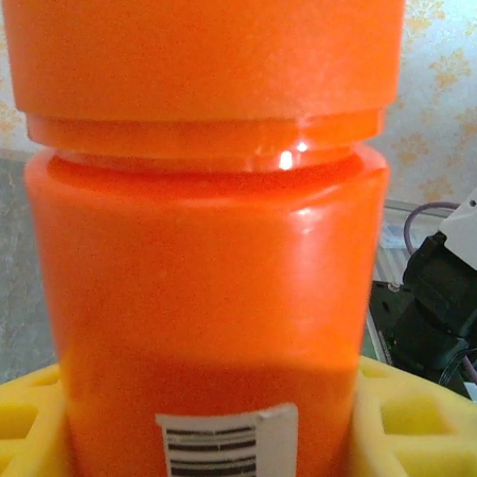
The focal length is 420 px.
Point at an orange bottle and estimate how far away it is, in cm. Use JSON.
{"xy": [207, 193], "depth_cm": 4.6}
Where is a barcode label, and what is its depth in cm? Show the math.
Position in the image: (253, 444)
Endpoints: (163, 440), (297, 440)
Span in pixels = 297 - 163 = 134 px
True span ~ 1.9 cm
Distance = focal length * true span / span in pixels = 420 * 1.9 / 134 = 6.0 cm
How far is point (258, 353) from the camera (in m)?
0.052
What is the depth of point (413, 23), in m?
0.543
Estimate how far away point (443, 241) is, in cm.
34.7
